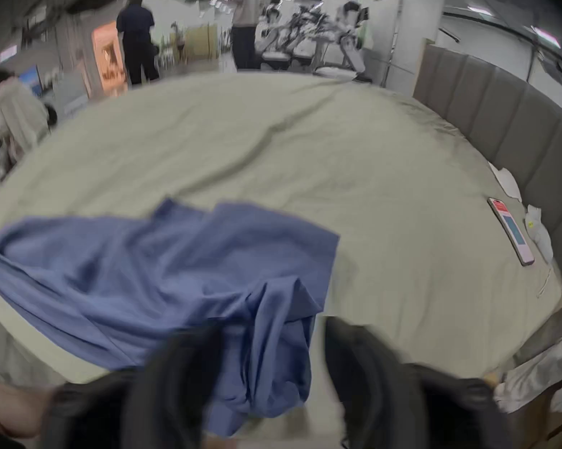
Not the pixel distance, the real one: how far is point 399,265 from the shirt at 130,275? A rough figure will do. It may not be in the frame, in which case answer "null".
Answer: about 284 mm
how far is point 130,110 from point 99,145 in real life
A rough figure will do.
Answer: about 252 mm
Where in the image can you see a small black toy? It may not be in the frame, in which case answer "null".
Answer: null
